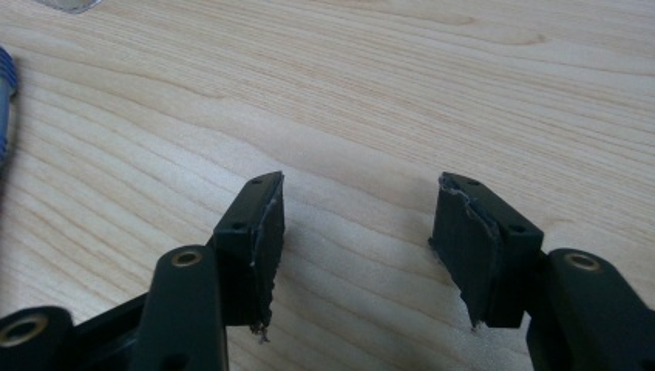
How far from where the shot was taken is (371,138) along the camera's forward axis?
129mm

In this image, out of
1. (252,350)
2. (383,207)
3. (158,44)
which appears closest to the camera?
(252,350)

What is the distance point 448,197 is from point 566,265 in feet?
0.098

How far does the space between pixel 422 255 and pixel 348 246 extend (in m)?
0.024

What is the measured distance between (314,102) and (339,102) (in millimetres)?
10

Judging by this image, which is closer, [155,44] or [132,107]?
[132,107]

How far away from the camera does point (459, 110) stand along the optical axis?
13.7 centimetres

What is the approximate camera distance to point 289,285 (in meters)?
0.101

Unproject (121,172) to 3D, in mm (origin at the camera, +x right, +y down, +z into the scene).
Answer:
(-75, -5, 122)

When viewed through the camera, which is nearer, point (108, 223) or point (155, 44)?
point (108, 223)

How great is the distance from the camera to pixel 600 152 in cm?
12.6

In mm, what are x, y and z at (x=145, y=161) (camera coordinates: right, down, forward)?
(-68, -9, 125)

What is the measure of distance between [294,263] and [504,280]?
0.060m

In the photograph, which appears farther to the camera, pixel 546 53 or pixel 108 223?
pixel 546 53

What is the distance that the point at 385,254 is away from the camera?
0.106 metres

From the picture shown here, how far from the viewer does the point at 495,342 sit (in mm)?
93

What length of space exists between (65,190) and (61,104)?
0.046 meters

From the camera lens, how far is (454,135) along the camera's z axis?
13.0 centimetres

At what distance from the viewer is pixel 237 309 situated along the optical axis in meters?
0.071

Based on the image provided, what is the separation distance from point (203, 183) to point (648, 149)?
167mm

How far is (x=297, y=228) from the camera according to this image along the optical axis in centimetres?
11.1

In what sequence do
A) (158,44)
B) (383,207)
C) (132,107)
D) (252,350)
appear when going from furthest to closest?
(158,44) → (132,107) → (383,207) → (252,350)

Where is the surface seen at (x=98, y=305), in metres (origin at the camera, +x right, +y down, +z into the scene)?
(-0.068, 0.036, 0.099)
